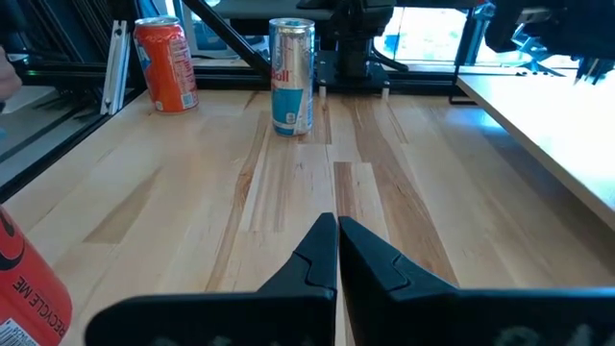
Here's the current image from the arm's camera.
To grasp the slim blue-and-silver can seen at (x=291, y=74), what opening width is needed? about 49 mm
What does the slim blue-and-silver can seen at (x=291, y=74) measure lengthwise? about 136 mm
Estimate the true distance between the orange can seen at (x=165, y=62) and the slim blue-and-silver can seen at (x=291, y=74). about 178 mm
What is the distance between the camera and the orange can seen at (x=165, y=62)? about 408 mm
